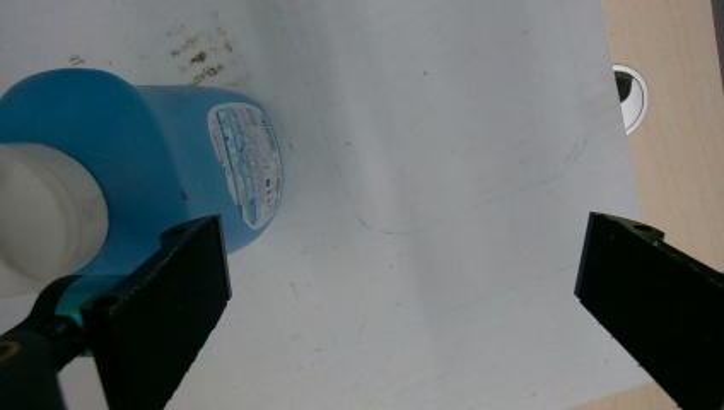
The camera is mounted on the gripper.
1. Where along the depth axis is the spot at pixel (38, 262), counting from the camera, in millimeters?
77 millimeters.
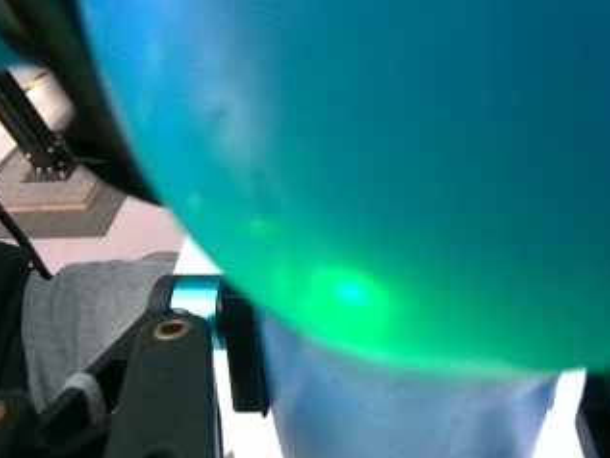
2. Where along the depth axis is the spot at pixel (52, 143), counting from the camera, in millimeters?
1442 millimeters.
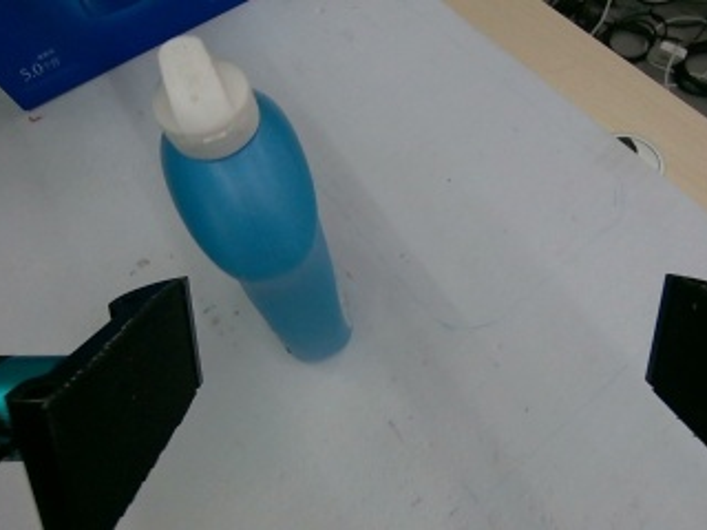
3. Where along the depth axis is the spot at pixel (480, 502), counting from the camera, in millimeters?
267 millimeters.
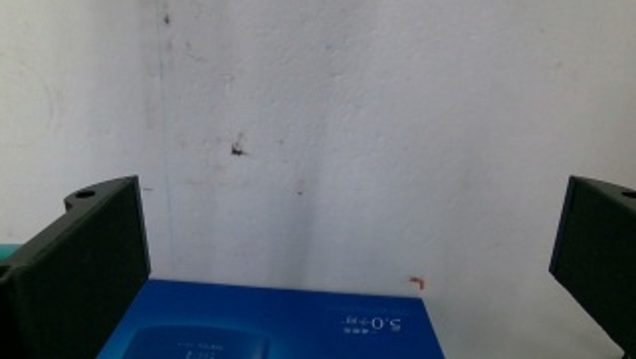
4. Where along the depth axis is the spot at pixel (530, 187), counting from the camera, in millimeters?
245 millimeters.
